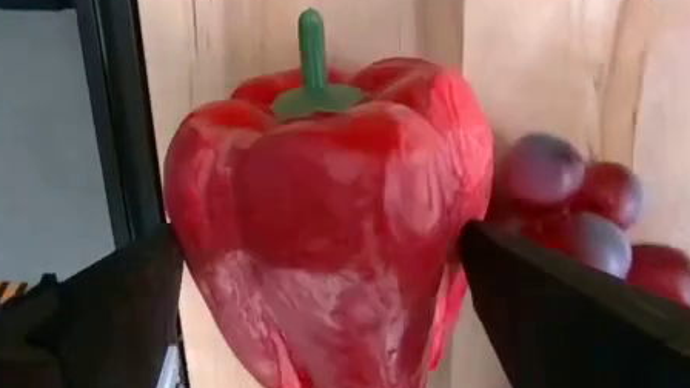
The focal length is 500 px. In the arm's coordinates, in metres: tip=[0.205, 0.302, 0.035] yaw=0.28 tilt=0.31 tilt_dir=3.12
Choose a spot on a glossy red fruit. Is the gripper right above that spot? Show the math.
Glossy red fruit: at (607, 196)
Spot straight below the gripper: (333, 239)
Error right in the image ≈ 0.062 m
Error up in the image ≈ 0.004 m
Image right, in the arm's axes = (cos(yaw), sin(yaw)) = (cos(0.28), sin(0.28)) = (0.961, 0.276)
Image up, in the arm's axes = (-sin(yaw), cos(yaw)) = (-0.276, 0.961)
Move = error right × image right + error up × image up = 0.062 × (0.961, 0.276) + 0.004 × (-0.276, 0.961) = (0.058, 0.021) m
Target = tip + move = (0.205, 0.302) + (0.058, 0.021) = (0.263, 0.323) m
Distance to move = √(0.058² + 0.021²) = 0.062 m
Lined up (within 0.02 m)? 0.062 ≥ 0.02, so no
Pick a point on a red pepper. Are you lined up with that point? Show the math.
Red pepper: at (330, 168)
Spot straight below the gripper: (333, 239)
Error right in the image ≈ 0.002 m
Error up in the image ≈ 0.022 m
Image right, in the arm's axes = (cos(yaw), sin(yaw)) = (cos(0.28), sin(0.28)) = (0.961, 0.276)
Image up, in the arm's axes = (-sin(yaw), cos(yaw)) = (-0.276, 0.961)
Move = error right × image right + error up × image up = 0.002 × (0.961, 0.276) + 0.022 × (-0.276, 0.961) = (-0.004, 0.022) m
Target = tip + move = (0.205, 0.302) + (-0.004, 0.022) = (0.201, 0.324) m
Distance to move = √((-0.004)² + 0.022²) = 0.022 m
Lined up (within 0.02 m)? 0.022 ≥ 0.02, so no
